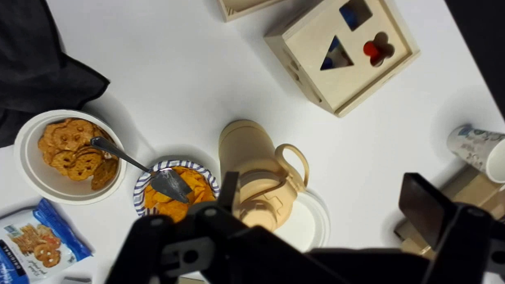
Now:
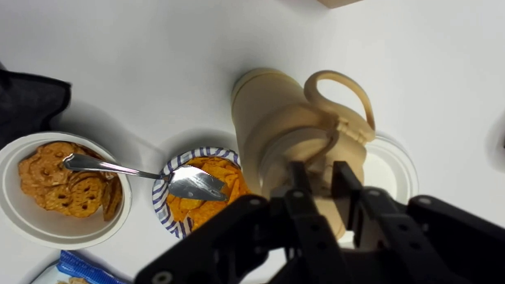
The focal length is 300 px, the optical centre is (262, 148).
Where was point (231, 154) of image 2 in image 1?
[207, 173]
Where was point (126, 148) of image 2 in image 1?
[130, 141]
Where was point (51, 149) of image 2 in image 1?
[77, 123]
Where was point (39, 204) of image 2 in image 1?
[44, 159]
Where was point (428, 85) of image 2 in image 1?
[356, 172]
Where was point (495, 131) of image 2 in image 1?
[391, 218]
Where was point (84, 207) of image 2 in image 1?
[79, 173]
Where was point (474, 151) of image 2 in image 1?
[373, 228]
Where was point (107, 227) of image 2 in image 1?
[92, 195]
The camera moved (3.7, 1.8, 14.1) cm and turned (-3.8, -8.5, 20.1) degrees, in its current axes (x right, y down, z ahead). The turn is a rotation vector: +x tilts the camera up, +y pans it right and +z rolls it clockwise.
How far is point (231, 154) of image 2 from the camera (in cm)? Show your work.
Match in image 1: (207, 173)
Lens distortion: small
Corrected for the turn = (207, 173) rotated by (3.8, 8.5, -20.1) degrees = (260, 163)
Parallax in x = 260 - 231 = 29 px
Pixels from centre = 260 - 262 = -2 px
Depth = (focal length * move right - pixels from centre * move ahead) / parallax = (300 * 3.7 - (-2) * 14.1) / 29 = (1110 - (-28.2)) / 29 = 1138.2 / 29 = 39.2 cm
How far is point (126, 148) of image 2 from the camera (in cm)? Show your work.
Match in image 1: (130, 141)
Lens distortion: small
Corrected for the turn = (130, 141) rotated by (3.8, 8.5, -20.1) degrees = (181, 158)
Parallax in x = 181 - 126 = 55 px
Pixels from centre = 181 - 262 = -81 px
Depth = (focal length * move right - pixels from centre * move ahead) / parallax = (300 * 3.7 - (-81) * 14.1) / 55 = (1110 - (-1142.1)) / 55 = 2252.1 / 55 = 40.9 cm
